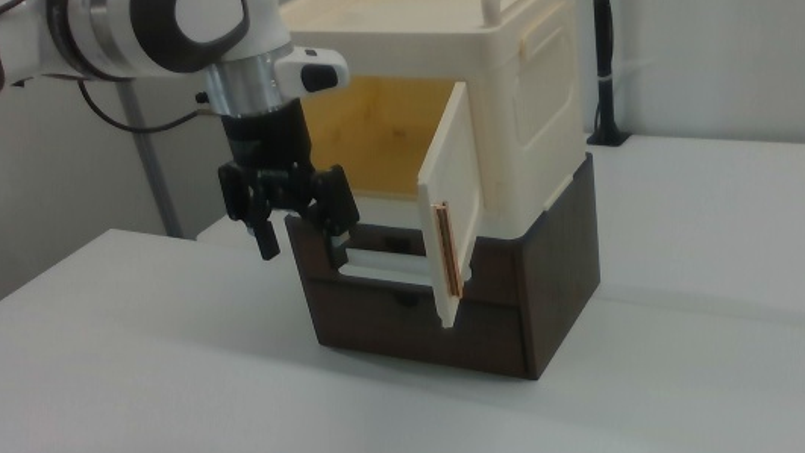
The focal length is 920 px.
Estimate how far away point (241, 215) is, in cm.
94.6
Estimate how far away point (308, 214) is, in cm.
88.0
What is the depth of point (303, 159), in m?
0.87
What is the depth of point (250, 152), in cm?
84.7
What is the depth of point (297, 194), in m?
0.88
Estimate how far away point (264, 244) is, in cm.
95.2
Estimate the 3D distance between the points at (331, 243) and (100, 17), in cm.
28.7
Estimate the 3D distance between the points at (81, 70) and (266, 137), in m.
0.16
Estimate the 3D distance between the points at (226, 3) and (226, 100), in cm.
10.1
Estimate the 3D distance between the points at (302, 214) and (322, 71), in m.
0.14
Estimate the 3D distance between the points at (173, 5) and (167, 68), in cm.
5.1
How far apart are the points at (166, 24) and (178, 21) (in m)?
0.009
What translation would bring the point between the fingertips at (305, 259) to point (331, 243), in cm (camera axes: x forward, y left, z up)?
-4.4, -3.3, 1.3
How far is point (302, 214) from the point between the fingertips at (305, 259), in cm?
7.1
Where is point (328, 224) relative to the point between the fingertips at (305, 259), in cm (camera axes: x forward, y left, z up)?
-5.8, -3.3, 2.9
